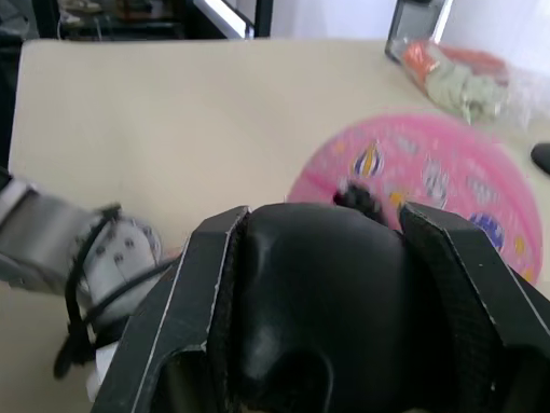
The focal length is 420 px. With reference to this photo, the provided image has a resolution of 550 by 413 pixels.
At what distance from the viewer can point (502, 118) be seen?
2.001ft

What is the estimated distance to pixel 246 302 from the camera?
7.3 cm

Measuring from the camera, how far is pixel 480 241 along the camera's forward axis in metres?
0.071

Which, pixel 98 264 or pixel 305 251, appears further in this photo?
pixel 98 264

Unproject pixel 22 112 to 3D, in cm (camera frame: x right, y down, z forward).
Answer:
(-33.0, -12.3, 54.5)

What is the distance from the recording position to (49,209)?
0.905ft

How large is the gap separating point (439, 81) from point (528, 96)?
134 mm

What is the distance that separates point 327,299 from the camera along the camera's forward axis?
0.071 metres

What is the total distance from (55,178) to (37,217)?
0.204 metres

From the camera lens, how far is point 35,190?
277 millimetres

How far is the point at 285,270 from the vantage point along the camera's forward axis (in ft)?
0.243

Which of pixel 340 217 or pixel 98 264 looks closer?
pixel 340 217

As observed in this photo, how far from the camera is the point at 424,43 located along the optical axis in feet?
2.422

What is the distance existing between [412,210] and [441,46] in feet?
2.525

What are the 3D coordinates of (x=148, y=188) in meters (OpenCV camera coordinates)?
(-0.137, -0.020, 0.456)

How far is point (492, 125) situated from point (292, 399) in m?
0.668

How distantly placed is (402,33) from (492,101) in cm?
25.6

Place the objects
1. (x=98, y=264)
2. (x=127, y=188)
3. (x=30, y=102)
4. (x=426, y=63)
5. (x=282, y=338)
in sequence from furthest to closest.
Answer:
(x=426, y=63) > (x=30, y=102) > (x=127, y=188) > (x=98, y=264) > (x=282, y=338)

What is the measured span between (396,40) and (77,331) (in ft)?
2.501

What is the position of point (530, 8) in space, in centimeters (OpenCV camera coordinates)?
(48.9, -38.0, 76.5)

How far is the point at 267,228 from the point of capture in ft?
0.270

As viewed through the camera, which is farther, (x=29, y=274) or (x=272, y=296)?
(x=29, y=274)

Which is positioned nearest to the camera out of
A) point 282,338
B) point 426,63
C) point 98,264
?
point 282,338
